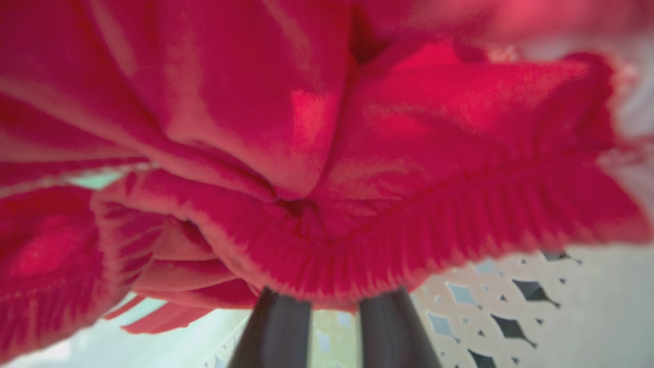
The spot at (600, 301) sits 0.065m from the camera.
